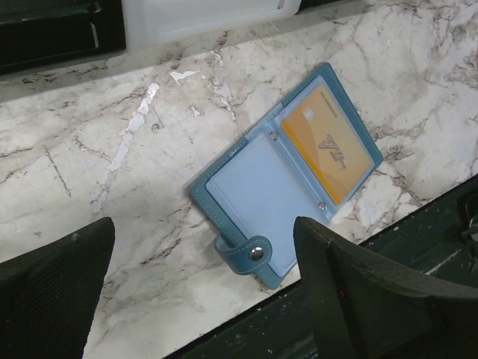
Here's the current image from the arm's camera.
If we moved the gold credit card @ (316, 126) instead of the camera, which way sideways would it need to go to be horizontally centred in the photo? Answer in JSON.
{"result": "left"}

Say the robot moves its gripper 2 inches forward in the direction it's pointing. Would the fingertips end up short of where they'd be level with the gold credit card @ (316, 126)? Answer in JSON.
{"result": true}

Based on the image, should the gripper go left or right to retreat from the mid-blue bifold card holder @ (294, 168)? Answer in JSON.
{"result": "left"}

i'm wondering: would 7.6 inches forward take the fingertips past the mid-blue bifold card holder @ (294, 168)? Answer in JSON.
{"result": true}

